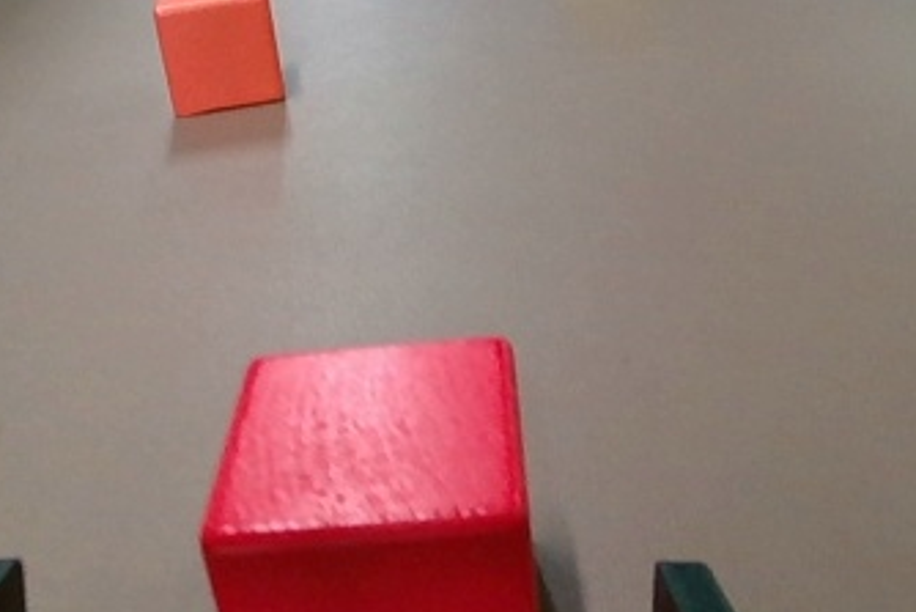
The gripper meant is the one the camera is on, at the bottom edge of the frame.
offset from gripper axis to the red block at (366, 544)	Right: 0.4 cm / up: 1.1 cm.
the red block at (366, 544) range from camera	15.4 cm.
